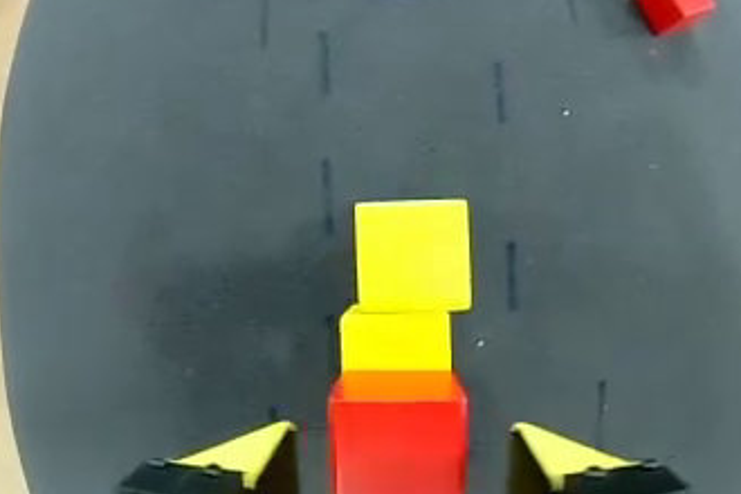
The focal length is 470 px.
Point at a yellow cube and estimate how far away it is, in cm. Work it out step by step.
Pixel: (412, 243)
Edges: (358, 255), (468, 255)
Span in the image = 468 - 358 = 110 px
Real span ≈ 3.0 cm
Distance from the camera = focal length * real span / span in the image = 470 * 3.0 / 110 = 12.8 cm
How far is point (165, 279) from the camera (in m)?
0.22
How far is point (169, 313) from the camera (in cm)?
21.6
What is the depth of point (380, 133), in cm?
21.7
